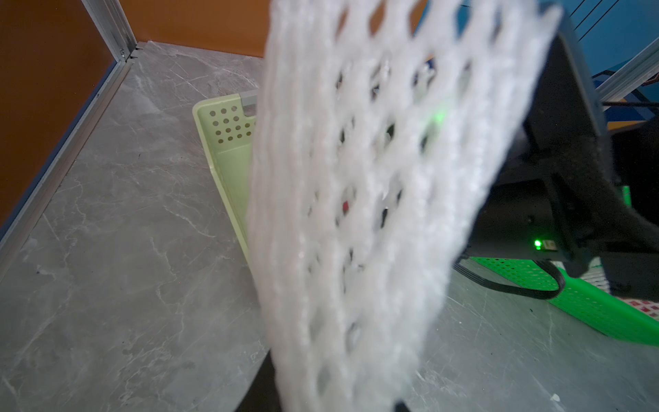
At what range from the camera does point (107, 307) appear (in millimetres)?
249

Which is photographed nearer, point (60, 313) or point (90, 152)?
point (60, 313)

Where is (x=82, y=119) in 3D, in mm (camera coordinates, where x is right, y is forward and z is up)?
(-382, 367, 123)

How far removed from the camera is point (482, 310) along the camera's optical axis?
31.6cm

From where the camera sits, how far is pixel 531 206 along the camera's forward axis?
0.393 feet

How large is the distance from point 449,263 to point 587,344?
0.456 m

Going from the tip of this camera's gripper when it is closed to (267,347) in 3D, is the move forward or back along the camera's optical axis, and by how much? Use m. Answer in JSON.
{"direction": "forward", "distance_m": 0.160}

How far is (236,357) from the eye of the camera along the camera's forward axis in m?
0.246

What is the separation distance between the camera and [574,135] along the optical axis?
3.71 inches

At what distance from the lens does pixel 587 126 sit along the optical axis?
9.0 centimetres

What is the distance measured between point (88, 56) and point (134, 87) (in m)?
0.113

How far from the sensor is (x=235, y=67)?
472 mm

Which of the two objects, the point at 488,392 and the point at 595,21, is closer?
the point at 488,392

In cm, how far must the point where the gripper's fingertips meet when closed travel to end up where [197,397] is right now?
22.2

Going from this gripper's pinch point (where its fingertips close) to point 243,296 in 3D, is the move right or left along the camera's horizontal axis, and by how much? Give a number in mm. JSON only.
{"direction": "left", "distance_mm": 94}

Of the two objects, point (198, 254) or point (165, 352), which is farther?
point (198, 254)

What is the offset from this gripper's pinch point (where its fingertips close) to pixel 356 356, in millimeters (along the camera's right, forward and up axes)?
(8, -38, 15)

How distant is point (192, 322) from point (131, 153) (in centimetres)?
25.2

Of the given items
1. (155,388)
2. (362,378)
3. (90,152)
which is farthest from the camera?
(90,152)

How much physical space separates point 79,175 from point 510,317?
618 mm

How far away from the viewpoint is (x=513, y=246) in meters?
0.131

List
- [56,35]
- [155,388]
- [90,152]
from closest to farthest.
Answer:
1. [155,388]
2. [90,152]
3. [56,35]

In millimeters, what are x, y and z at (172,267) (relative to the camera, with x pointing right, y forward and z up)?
(-180, 277, -73)

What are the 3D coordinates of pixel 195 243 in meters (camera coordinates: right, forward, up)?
(-0.162, 0.294, -0.050)

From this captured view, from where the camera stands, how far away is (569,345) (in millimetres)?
313

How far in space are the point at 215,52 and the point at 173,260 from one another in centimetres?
41.6

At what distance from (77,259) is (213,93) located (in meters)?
0.309
